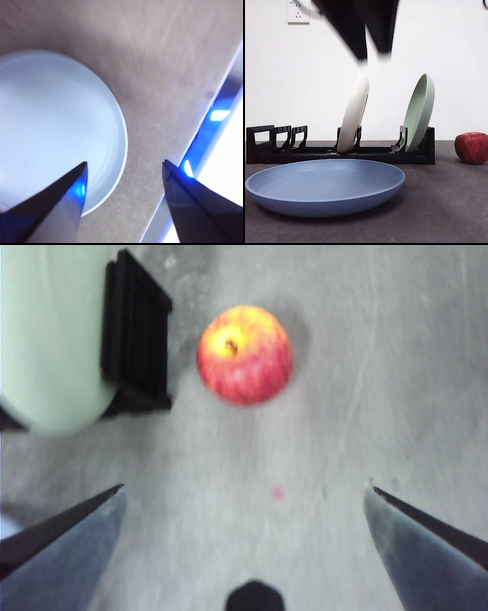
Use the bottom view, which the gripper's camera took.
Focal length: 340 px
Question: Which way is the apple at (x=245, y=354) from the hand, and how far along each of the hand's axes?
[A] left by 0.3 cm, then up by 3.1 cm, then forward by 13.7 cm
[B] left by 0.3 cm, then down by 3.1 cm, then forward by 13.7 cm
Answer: [A] left by 0.3 cm, then up by 3.1 cm, then forward by 13.7 cm

